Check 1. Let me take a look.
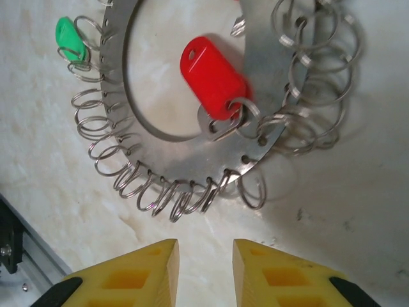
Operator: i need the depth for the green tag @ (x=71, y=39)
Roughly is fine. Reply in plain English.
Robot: That's 0.19 metres.
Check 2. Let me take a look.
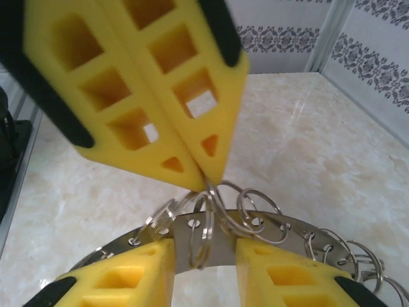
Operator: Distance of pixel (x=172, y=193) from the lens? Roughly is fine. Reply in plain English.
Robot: Approximately 0.37 metres.
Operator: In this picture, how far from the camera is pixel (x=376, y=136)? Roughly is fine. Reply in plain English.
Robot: 0.53 metres or so.
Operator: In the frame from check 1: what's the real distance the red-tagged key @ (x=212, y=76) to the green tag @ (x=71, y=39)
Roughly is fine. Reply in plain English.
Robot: roughly 0.14 metres
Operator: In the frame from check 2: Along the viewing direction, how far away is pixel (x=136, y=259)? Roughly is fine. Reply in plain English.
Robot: It's 0.07 metres away.
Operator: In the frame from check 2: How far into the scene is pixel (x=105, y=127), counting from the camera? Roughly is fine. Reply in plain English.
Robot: About 0.06 metres.
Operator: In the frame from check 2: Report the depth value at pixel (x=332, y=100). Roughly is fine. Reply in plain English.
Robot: 0.63 metres or so.
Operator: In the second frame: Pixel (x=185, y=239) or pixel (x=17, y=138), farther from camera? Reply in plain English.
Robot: That would be pixel (x=17, y=138).
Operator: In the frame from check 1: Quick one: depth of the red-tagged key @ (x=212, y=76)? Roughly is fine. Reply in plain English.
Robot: Looks like 0.11 metres.
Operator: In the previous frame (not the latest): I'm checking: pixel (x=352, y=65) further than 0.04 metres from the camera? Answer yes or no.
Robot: yes
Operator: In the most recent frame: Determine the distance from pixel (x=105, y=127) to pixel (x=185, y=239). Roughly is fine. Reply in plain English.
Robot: Looks like 0.05 metres.
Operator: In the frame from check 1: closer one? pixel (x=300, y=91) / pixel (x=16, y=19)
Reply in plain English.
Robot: pixel (x=300, y=91)
